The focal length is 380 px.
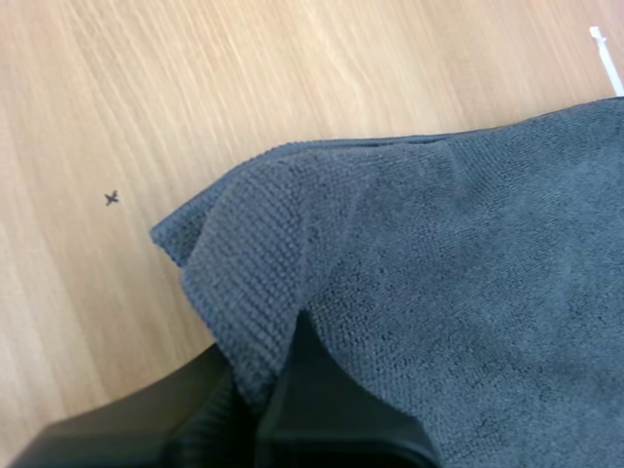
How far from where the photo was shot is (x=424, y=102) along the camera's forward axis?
0.645 ft

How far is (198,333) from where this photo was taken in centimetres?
13.1

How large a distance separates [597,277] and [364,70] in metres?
0.170

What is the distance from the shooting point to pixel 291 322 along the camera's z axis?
10.0 cm

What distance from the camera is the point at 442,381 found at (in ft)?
0.496

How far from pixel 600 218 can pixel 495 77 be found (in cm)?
10.3

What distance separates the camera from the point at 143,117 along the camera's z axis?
5.50 inches

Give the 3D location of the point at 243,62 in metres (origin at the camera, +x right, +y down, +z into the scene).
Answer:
(-0.032, -0.072, 0.160)

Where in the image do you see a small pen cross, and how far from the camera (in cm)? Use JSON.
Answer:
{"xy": [111, 198], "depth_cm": 13.0}

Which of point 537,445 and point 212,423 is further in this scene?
point 537,445

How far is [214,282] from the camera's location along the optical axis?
0.323 ft

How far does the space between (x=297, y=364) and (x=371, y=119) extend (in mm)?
133

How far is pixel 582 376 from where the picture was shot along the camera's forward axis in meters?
0.184

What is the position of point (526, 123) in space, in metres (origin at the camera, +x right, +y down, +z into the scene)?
(0.113, -0.059, 0.204)

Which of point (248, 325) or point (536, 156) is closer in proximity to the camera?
point (248, 325)

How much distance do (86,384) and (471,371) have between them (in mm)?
143

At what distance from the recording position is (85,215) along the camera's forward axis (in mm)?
126

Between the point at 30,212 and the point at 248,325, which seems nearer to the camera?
the point at 248,325
